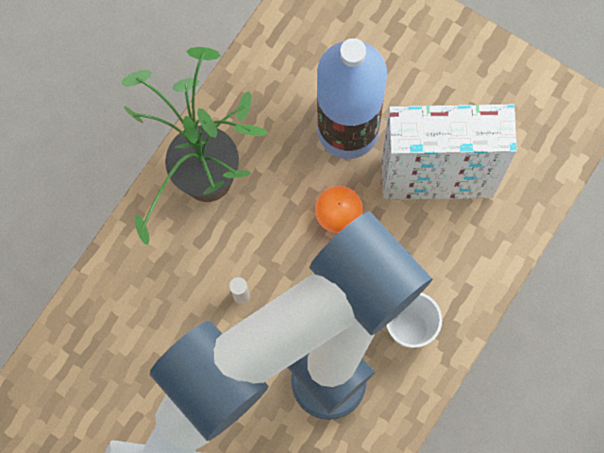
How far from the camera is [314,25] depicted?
6.157 feet

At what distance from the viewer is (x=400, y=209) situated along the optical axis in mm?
1811

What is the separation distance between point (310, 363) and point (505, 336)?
1.203m

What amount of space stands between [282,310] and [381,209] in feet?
2.145

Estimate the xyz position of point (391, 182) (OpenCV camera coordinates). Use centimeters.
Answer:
(12.0, -5.9, 172.5)

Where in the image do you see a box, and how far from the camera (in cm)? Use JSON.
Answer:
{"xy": [447, 151], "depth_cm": 159.0}

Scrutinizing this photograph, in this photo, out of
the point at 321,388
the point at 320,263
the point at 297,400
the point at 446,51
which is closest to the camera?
the point at 320,263

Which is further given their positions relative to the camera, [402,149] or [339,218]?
[339,218]

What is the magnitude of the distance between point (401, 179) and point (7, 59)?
4.570 feet

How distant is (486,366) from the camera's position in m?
2.652

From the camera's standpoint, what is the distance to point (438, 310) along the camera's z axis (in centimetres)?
169.2

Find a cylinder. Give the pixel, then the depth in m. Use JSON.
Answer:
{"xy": [240, 290], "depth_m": 1.710}

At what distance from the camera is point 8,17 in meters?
2.848

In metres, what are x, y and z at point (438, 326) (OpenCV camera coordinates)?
(0.179, 0.131, 1.691)

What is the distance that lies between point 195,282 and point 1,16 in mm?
1297

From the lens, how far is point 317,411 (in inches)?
67.42

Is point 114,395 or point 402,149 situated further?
point 114,395

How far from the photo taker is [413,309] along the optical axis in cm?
175.7

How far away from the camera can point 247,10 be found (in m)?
2.842
